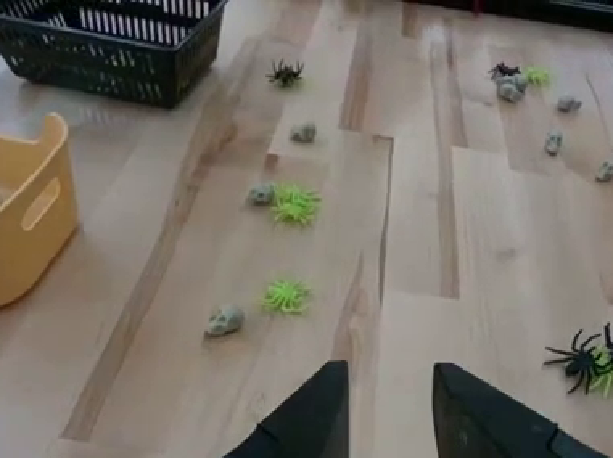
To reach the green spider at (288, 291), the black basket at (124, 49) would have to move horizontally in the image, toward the right.
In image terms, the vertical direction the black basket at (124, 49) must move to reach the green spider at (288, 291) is down.
